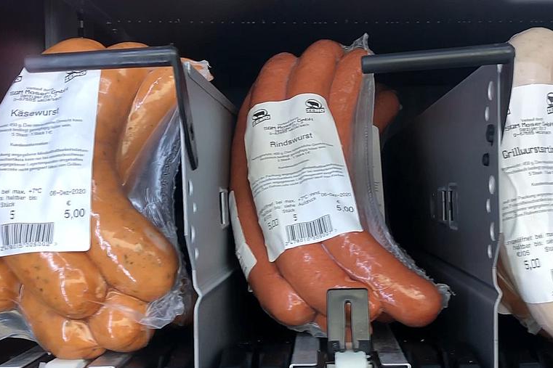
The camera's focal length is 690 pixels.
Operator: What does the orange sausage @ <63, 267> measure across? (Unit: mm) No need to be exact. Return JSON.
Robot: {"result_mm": 40}
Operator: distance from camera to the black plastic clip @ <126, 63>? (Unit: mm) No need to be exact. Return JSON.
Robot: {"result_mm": 292}
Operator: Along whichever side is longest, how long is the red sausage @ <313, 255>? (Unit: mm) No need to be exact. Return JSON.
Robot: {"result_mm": 137}
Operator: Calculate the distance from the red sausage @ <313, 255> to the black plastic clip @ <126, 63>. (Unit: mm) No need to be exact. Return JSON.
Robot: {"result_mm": 132}
